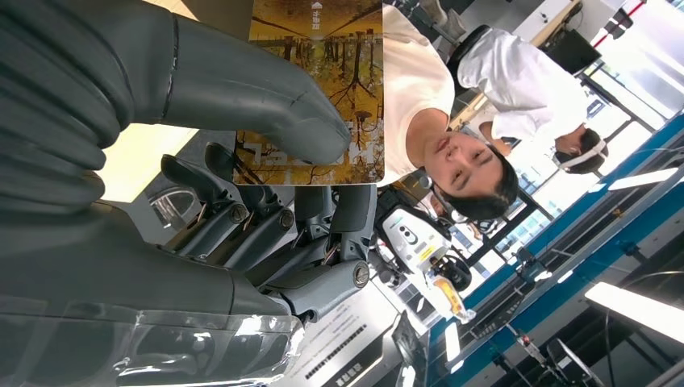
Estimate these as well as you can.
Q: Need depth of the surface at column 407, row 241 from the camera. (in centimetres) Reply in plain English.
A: The distance from the camera to the surface at column 407, row 241 is 204.7 cm.
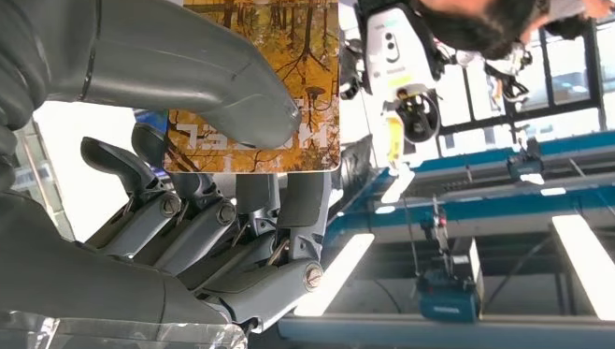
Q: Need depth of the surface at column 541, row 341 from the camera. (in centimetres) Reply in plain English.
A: The distance from the camera to the surface at column 541, row 341 is 178.5 cm.
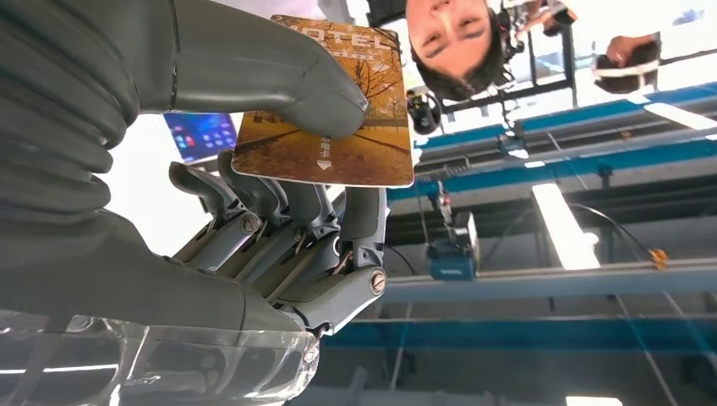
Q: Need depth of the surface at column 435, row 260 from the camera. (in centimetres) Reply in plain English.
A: The distance from the camera to the surface at column 435, row 260 is 211.6 cm.
